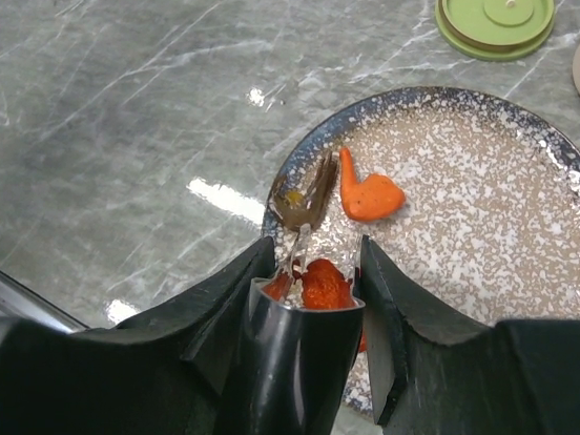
To get to the plate near (505, 229), does the green lid need to travel up or down in the frame?
A) up B) down
Answer:
B) down
Name the horizontal side of the green lid, as seen in the picture, where the gripper is.
A) right B) left
Answer:
B) left
Would the plate near (505, 229) require a move to the left to line up with the stationary gripper?
A) Yes B) No
Answer:
A) Yes
Moving forward 500 millimeters, would the gripper's fingertips go farther than the green lid?
A) Yes B) No
Answer:
A) Yes
